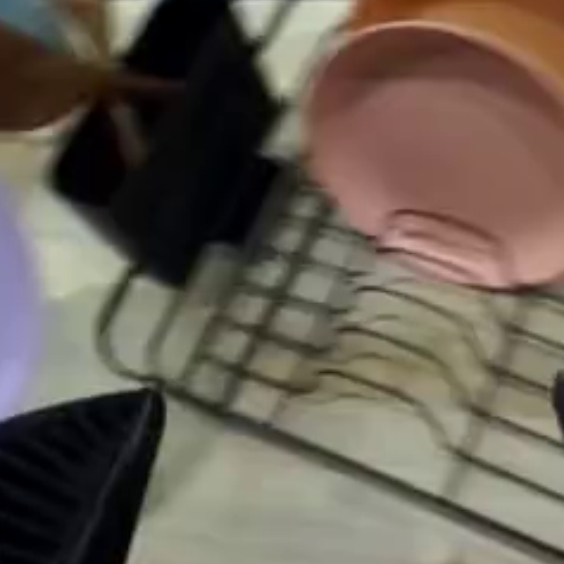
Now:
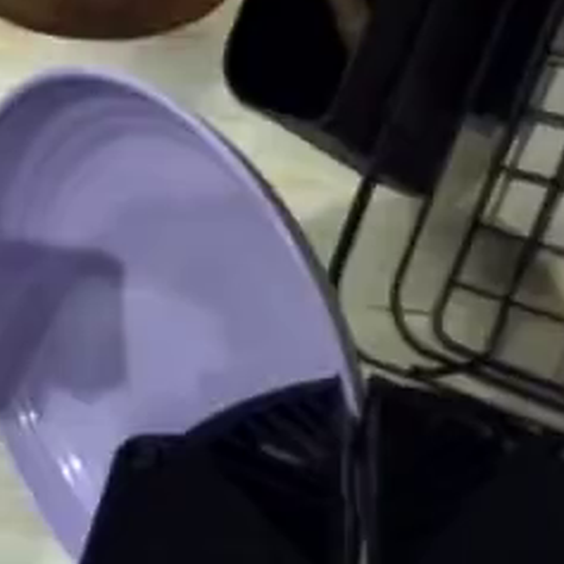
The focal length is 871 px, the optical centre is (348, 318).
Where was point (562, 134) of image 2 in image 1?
[284, 264]
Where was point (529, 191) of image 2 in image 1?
[259, 301]
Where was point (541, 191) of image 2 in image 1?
[268, 301]
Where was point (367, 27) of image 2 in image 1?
[143, 158]
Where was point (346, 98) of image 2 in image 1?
[125, 198]
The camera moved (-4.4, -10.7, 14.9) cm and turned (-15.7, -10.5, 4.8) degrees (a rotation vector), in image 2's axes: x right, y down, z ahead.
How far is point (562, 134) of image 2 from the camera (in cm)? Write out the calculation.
In image 1: (284, 264)
Lens distortion: small
Corrected for the turn = (284, 264) rotated by (15.7, 10.5, -4.8) degrees = (431, 12)
Disparity in x = 431 - 562 = -131 px
Pixels from centre = 431 - 348 = 83 px
Depth = (focal length * move right - pixels from centre * move ahead) / disparity = (871 * (-4.4) - 83 * 14.9) / (-131) = (-3832.4 - 1236.7) / (-131) = -5069.1 / (-131) = 38.7 cm
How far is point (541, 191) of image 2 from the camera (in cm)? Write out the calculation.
In image 1: (268, 301)
Lens distortion: small
Corrected for the turn = (268, 301) rotated by (15.7, 10.5, -4.8) degrees = (417, 55)
Disparity in y = 55 - 191 = -136 px
Pixels from centre = 55 - 318 = -263 px
Depth = (focal length * move down - pixels from centre * move ahead) / disparity = (871 * (-10.7) - (-263) * 14.9) / (-136) = (-9319.7 - (-3918.7)) / (-136) = -5401 / (-136) = 39.7 cm
